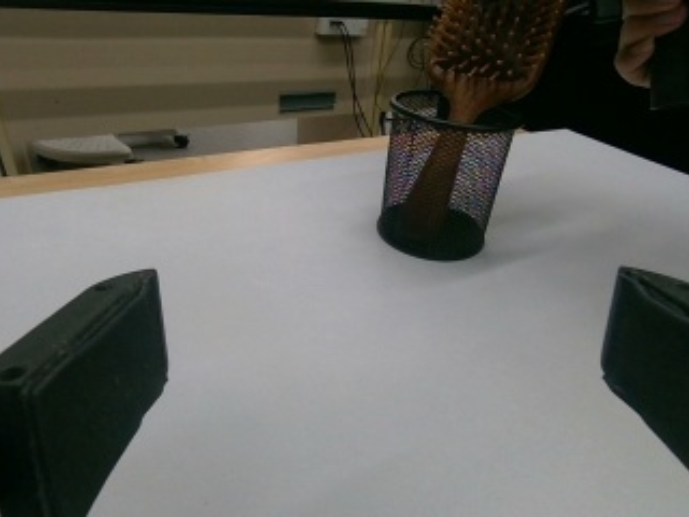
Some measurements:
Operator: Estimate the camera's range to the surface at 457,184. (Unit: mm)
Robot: About 304 millimeters from the camera.
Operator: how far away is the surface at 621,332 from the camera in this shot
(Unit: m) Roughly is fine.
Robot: 0.08 meters.
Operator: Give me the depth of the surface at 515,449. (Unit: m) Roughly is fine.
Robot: 0.21 meters.
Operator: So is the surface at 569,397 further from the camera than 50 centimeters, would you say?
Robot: No.
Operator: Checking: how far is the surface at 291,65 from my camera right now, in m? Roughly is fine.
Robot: It's 1.48 meters away.
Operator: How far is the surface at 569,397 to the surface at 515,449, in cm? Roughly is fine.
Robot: Around 5 centimeters, point to point.
